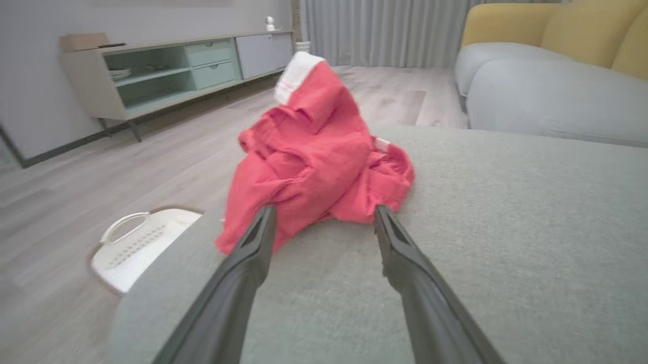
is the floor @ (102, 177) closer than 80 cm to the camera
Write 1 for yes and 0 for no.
0
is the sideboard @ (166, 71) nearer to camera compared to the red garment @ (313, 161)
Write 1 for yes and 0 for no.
0
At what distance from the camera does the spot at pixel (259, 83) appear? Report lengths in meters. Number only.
2.75
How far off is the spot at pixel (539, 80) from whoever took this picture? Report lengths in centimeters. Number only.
76
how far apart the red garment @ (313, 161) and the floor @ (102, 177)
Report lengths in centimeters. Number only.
142
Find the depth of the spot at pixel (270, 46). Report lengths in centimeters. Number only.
233
